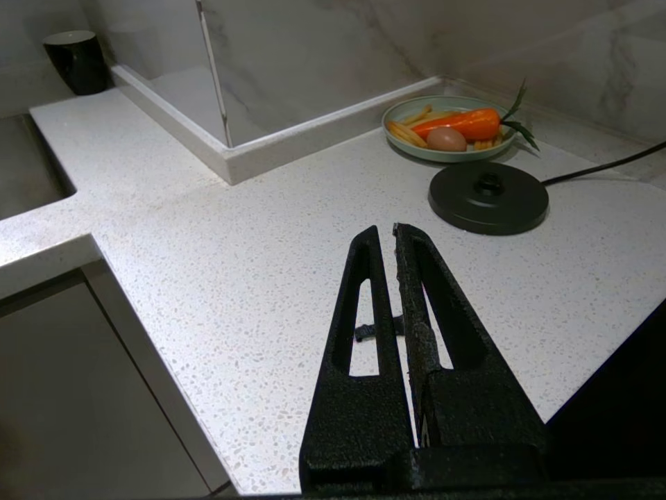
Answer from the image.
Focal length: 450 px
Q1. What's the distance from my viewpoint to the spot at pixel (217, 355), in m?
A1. 0.386

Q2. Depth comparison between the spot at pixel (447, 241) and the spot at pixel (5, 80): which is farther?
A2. spot at pixel (5, 80)

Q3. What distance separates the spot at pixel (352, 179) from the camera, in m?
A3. 0.592

